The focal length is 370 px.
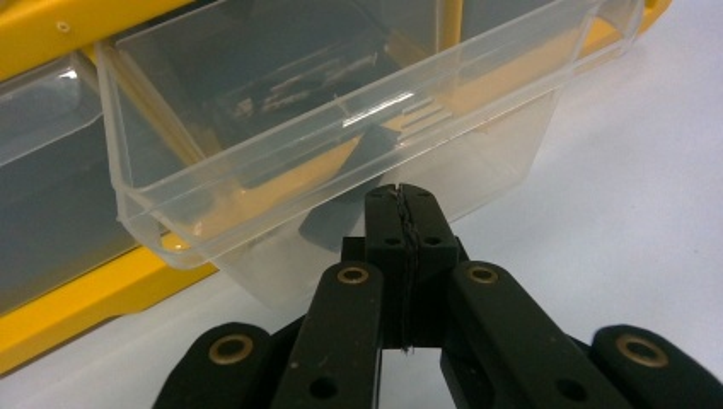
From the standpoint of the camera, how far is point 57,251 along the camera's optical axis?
0.139 m

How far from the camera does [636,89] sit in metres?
0.198

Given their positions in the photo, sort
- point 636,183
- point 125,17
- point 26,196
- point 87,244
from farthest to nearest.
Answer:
1. point 636,183
2. point 87,244
3. point 26,196
4. point 125,17

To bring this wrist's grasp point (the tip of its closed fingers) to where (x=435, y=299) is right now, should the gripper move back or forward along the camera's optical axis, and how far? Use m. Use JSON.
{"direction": "back", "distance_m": 0.036}

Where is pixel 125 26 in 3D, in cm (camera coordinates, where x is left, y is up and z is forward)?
(6.0, 4.6, 9.4)

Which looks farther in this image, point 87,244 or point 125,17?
point 87,244

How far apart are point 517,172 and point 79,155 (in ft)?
0.563

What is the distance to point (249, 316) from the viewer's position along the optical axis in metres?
0.162

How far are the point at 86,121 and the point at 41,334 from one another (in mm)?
104

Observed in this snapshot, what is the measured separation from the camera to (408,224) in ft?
0.288

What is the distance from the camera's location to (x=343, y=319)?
0.061 metres

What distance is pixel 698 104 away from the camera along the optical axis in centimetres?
18.8

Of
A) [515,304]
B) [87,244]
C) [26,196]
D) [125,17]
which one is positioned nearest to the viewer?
[515,304]

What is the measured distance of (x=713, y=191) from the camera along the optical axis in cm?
16.3

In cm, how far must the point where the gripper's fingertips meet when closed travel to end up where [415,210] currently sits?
2.4

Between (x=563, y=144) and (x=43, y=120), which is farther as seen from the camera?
(x=563, y=144)

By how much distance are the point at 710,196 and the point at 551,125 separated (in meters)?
0.073

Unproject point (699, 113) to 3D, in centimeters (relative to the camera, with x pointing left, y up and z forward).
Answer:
(-17.0, 4.6, 18.5)

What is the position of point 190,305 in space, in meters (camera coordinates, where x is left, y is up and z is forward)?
(0.078, -0.046, 0.168)

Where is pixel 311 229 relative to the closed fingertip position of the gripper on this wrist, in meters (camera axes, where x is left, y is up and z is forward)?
(0.025, 0.000, -0.002)

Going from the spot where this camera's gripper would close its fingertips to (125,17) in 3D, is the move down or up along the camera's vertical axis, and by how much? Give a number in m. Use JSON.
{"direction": "up", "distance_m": 0.055}

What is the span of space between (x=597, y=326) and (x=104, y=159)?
186 mm

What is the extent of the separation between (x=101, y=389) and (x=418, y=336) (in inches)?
5.89

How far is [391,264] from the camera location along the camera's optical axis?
78mm

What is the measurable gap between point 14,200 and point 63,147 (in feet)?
0.083

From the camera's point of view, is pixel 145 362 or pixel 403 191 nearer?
pixel 403 191

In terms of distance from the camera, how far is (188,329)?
16.2cm
